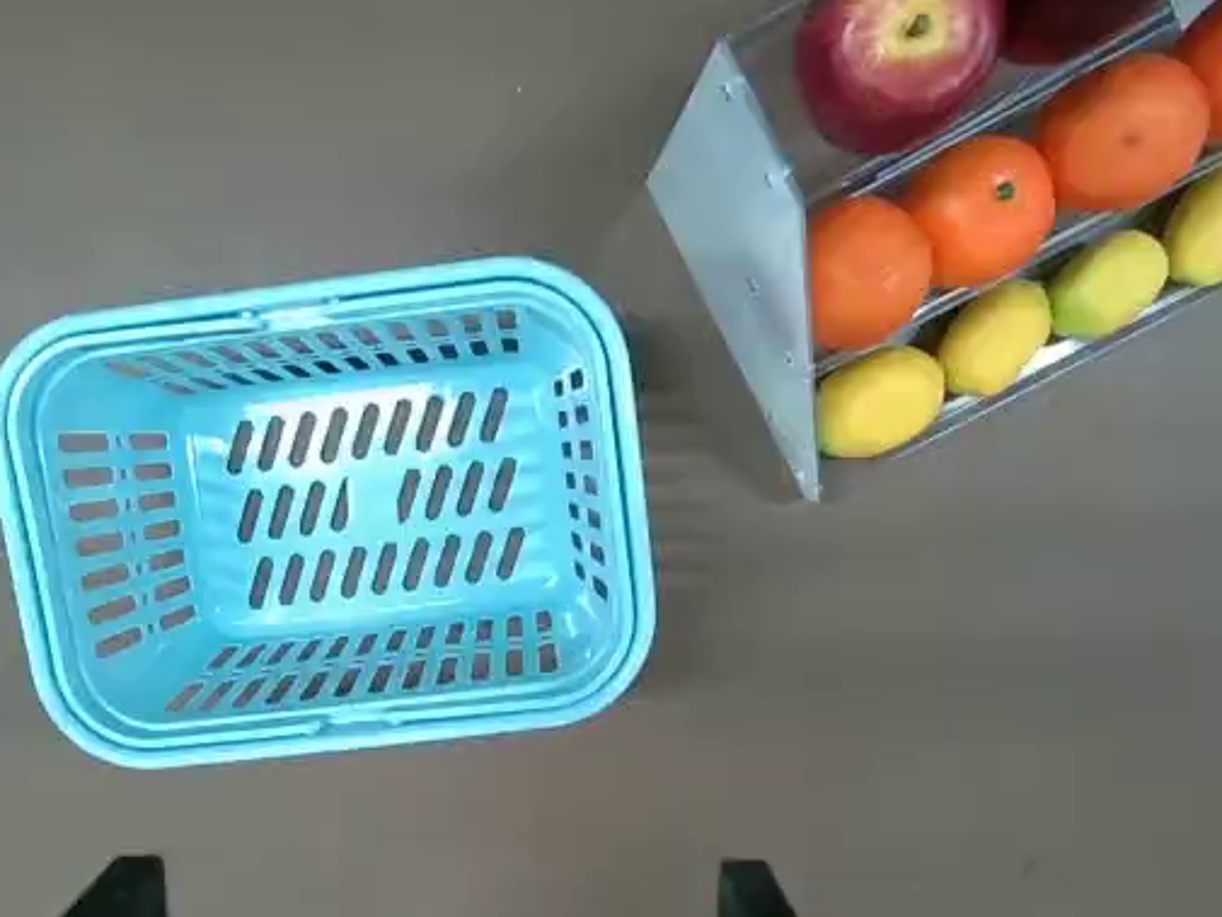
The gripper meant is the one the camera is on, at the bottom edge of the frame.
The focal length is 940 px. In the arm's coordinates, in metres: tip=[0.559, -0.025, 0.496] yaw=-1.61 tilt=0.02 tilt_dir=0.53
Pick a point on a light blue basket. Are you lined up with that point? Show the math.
Light blue basket: at (315, 306)
Where the gripper would land: (507, 567)
Offset right in the image ≈ -0.090 m
Offset up in the image ≈ 0.147 m
Image right, in the arm's axes = (cos(yaw), sin(yaw)) = (cos(-1.61), sin(-1.61)) = (-0.039, -0.999)
Image up, in the arm's axes = (-sin(yaw), cos(yaw)) = (0.999, -0.039)
Move = offset right · image right + offset up · image up = -0.090 · (-0.039, -0.999) + 0.147 · (0.999, -0.039) = (0.150, 0.084) m
New position = tip + move = (0.559, -0.025) + (0.150, 0.084) = (0.709, 0.059) m
Length of the move = √(0.150² + 0.084²) = 0.172 m
Lined up (within 0.02 m)? 0.172 ≥ 0.02, so no
